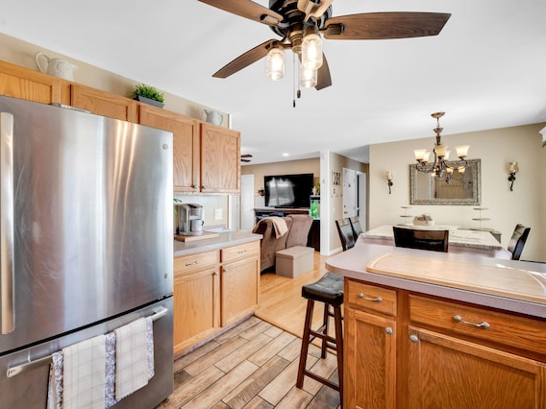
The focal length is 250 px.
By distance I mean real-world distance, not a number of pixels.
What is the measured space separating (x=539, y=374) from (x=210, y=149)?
2.56 m

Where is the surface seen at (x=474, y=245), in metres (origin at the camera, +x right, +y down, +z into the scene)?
(2.05, 0.42, 2.62)

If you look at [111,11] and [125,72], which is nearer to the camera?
[111,11]

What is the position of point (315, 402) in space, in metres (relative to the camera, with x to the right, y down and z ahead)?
(0.27, 1.25, 1.59)

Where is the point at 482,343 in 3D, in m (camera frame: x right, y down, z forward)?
(0.82, 0.55, 1.01)

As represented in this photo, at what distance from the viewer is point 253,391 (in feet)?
5.46

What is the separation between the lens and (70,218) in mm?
1133

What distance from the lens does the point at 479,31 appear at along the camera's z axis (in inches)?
66.4

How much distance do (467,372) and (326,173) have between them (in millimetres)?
4767

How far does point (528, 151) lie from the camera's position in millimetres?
3816

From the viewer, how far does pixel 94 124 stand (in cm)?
120

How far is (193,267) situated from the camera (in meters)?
1.99

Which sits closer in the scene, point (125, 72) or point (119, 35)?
point (119, 35)

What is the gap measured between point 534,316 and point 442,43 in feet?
5.95

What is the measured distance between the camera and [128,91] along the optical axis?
2.25m

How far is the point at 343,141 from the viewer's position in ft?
16.0

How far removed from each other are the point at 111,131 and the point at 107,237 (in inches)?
21.5

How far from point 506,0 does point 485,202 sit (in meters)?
3.58

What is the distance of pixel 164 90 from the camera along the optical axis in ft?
8.25

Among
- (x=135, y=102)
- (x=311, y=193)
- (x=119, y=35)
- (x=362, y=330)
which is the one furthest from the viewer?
(x=311, y=193)

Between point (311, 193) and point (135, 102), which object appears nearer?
point (135, 102)

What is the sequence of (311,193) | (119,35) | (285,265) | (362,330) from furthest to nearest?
(311,193)
(285,265)
(119,35)
(362,330)

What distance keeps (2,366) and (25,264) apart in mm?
410
